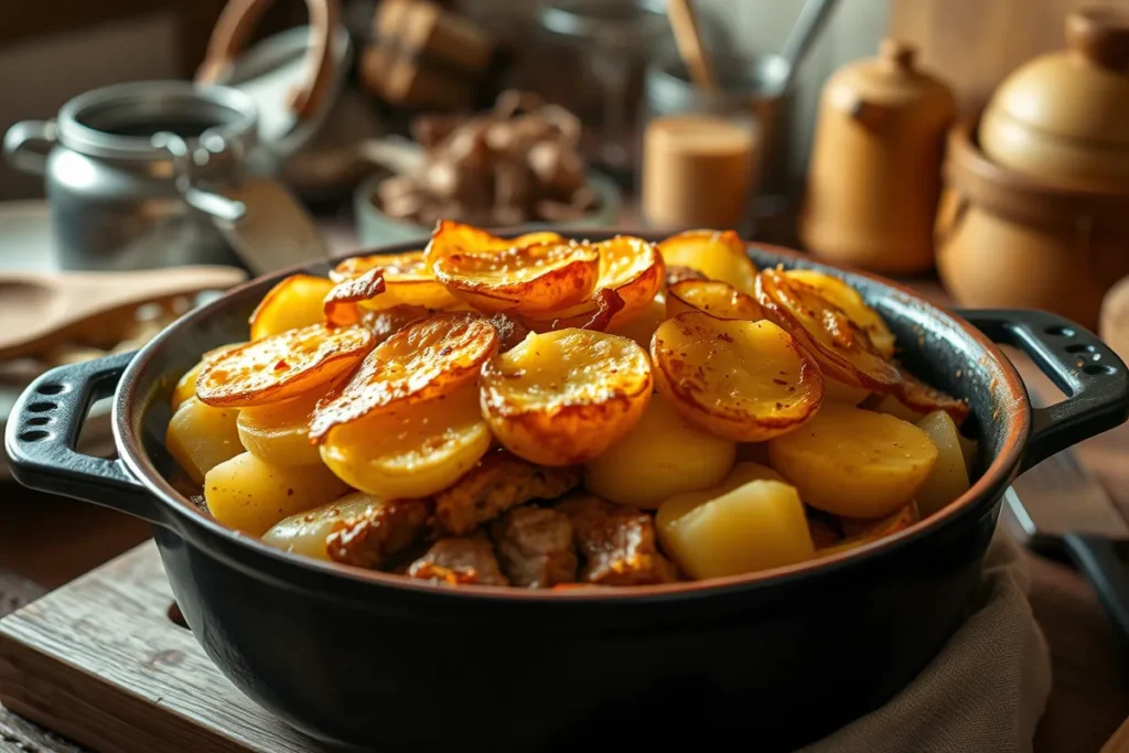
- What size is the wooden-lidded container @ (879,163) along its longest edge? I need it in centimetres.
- ~12.6cm.
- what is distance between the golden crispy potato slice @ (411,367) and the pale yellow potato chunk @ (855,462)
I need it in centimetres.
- ~13.6cm.
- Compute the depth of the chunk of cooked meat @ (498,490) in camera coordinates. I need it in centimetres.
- ~54.3cm.
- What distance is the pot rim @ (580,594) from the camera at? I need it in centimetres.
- ~48.8cm.
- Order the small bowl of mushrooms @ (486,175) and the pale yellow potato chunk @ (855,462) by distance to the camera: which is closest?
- The pale yellow potato chunk.
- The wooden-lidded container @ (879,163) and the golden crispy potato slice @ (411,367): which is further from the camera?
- The wooden-lidded container.
